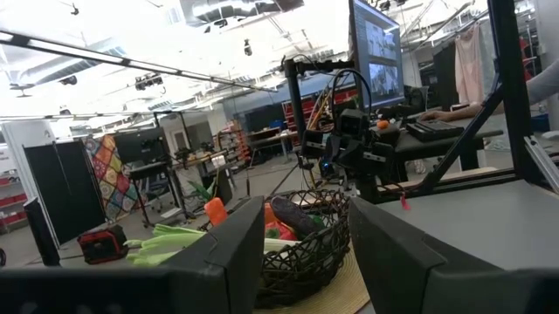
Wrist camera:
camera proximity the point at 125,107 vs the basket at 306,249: The basket at 306,249
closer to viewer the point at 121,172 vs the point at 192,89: The point at 121,172
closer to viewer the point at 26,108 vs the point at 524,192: The point at 524,192
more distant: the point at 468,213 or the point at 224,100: The point at 224,100
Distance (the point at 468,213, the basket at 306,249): 0.28 m
